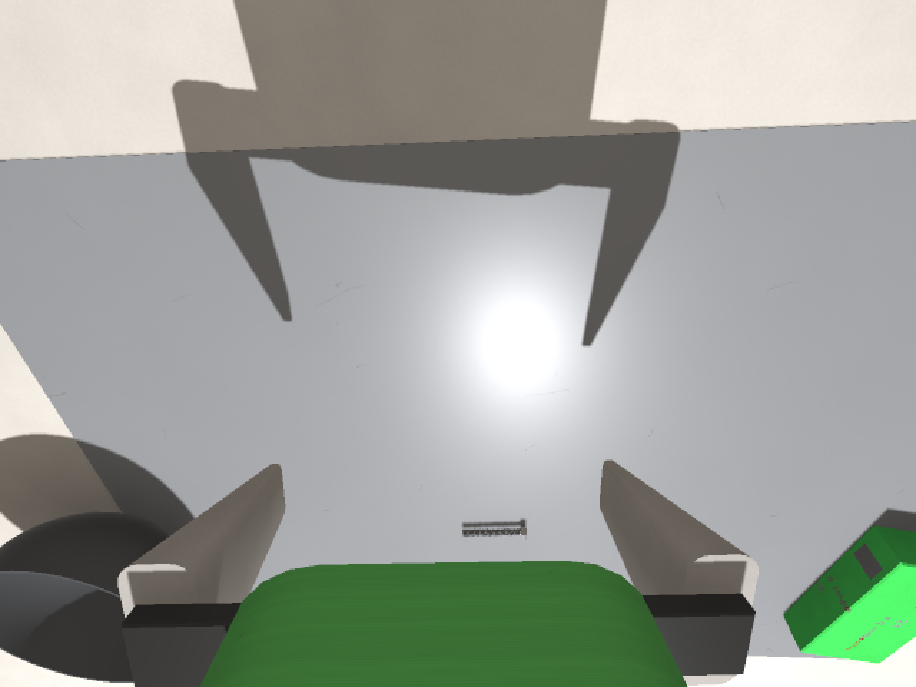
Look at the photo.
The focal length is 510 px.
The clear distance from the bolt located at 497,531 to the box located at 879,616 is 15 centimeters.
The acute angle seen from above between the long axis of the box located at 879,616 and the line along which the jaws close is 81°.
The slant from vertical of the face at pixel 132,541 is 22°.
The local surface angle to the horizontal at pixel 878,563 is 90°.
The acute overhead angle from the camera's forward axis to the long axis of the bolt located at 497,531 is 79°.
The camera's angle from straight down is 34°.
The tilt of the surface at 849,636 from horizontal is 0°.
